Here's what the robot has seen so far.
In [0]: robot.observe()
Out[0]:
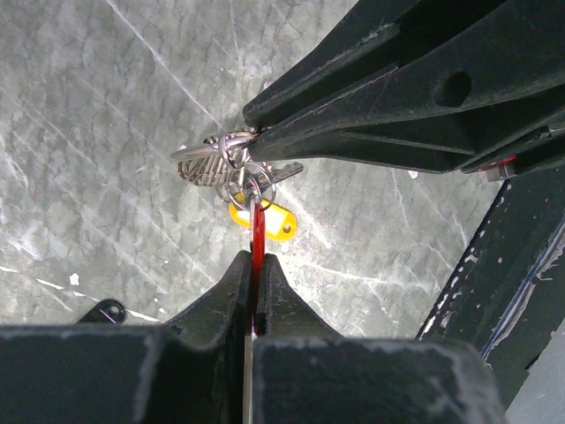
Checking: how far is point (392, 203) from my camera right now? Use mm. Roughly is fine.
about 277mm
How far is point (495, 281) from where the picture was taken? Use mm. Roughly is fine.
about 307mm
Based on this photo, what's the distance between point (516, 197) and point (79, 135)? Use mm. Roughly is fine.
about 312mm
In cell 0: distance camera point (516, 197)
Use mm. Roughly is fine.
about 294mm
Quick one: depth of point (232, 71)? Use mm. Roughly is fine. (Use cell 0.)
about 236mm
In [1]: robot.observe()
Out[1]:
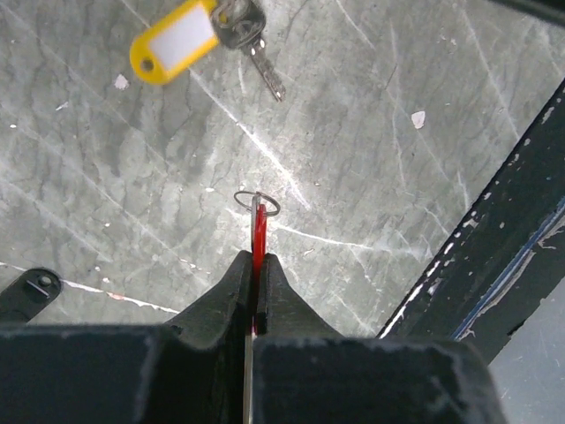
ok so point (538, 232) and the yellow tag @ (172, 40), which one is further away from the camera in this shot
point (538, 232)
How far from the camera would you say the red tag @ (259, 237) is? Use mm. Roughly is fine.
about 128mm
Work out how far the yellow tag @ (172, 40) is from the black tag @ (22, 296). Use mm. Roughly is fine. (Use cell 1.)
about 160mm
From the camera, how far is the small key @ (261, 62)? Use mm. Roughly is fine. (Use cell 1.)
about 188mm
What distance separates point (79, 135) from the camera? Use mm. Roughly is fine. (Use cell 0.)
about 228mm
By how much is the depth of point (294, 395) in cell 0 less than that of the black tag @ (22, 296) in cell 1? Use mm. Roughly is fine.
176mm
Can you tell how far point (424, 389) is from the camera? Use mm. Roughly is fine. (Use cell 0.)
about 31mm
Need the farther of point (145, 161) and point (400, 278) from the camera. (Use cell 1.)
point (400, 278)
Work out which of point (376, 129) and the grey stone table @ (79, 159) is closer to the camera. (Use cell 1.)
the grey stone table @ (79, 159)
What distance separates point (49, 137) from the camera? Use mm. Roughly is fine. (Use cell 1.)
about 180mm
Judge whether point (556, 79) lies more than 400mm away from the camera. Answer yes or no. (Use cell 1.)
no
